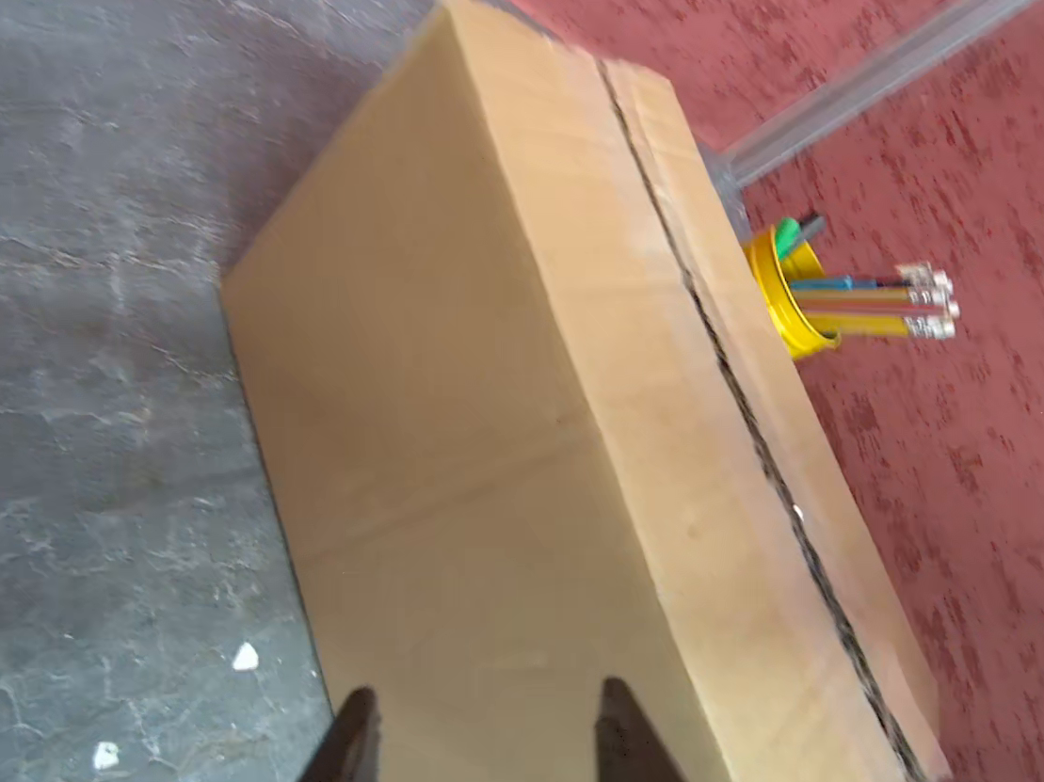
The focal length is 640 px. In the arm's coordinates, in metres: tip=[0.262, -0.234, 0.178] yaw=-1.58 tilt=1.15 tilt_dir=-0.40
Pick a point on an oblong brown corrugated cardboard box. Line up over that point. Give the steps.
Oblong brown corrugated cardboard box: pixel (505, 342)
Where the gripper would land: (135, 744)
Offset right in the image ≈ 0.024 m
Offset up in the image ≈ 0.080 m
Image right, in the arm's axes = (cos(yaw), sin(yaw)) = (cos(-1.58), sin(-1.58)) = (-0.009, -1.000)
Image up, in the arm's axes = (-sin(yaw), cos(yaw)) = (1.000, -0.009)
Move = offset right × image right + offset up × image up = 0.024 × (-0.009, -1.000) + 0.080 × (1.000, -0.009) = (0.080, -0.025) m
Goal = tip + move = (0.262, -0.234) + (0.080, -0.025) = (0.342, -0.259) m
Distance to move = √(0.080² + (-0.025)²) = 0.084 m
Lined up to begin with (within 0.02 m)? 0.084 ≥ 0.02, so no
